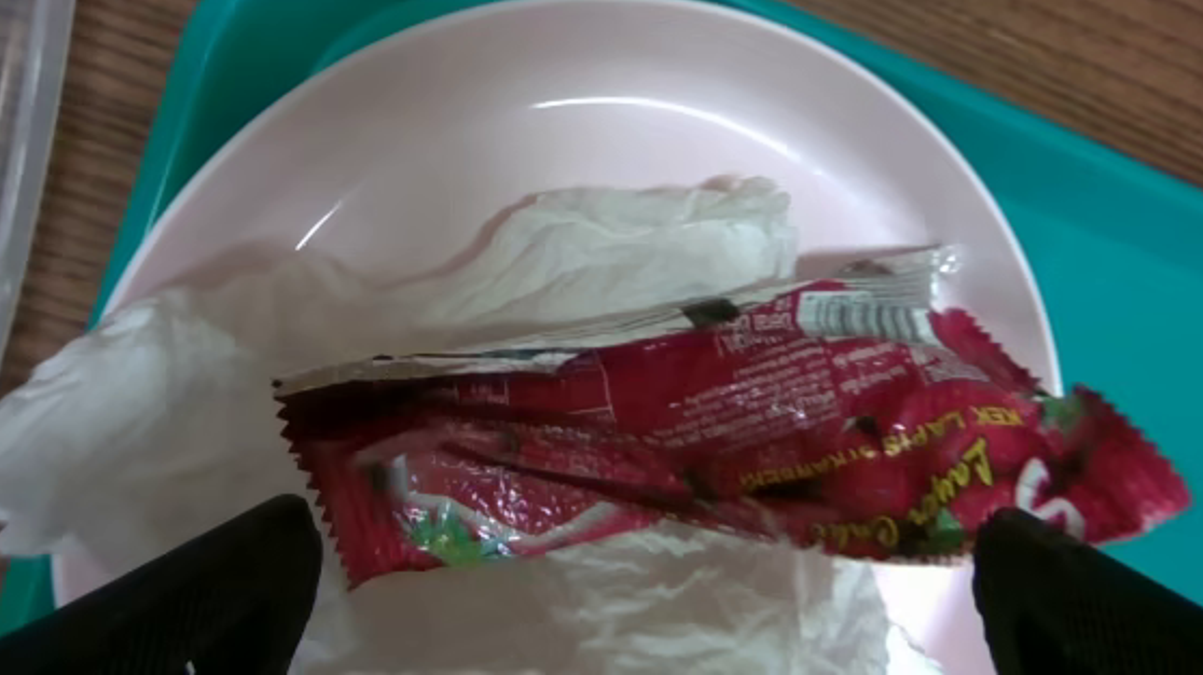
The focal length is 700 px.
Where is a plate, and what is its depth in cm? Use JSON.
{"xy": [542, 93], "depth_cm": 13.4}
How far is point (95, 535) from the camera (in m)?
0.094
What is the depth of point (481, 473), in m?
0.104
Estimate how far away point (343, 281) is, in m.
0.129
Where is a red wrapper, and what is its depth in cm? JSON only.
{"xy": [813, 415], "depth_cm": 11.8}
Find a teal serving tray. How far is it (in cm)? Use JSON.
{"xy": [1188, 290], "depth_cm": 18.3}
